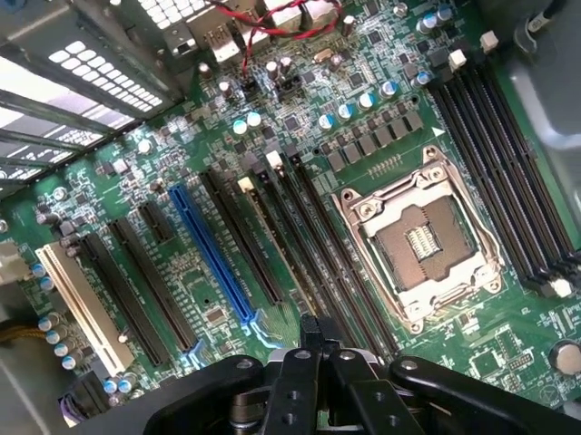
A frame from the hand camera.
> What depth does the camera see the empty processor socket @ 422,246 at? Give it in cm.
22.0 cm
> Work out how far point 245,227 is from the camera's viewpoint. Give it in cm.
21.1 cm
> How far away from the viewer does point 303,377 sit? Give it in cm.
9.2 cm
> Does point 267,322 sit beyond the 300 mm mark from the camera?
no
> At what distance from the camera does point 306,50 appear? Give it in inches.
8.2 in
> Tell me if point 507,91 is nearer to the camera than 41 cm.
yes
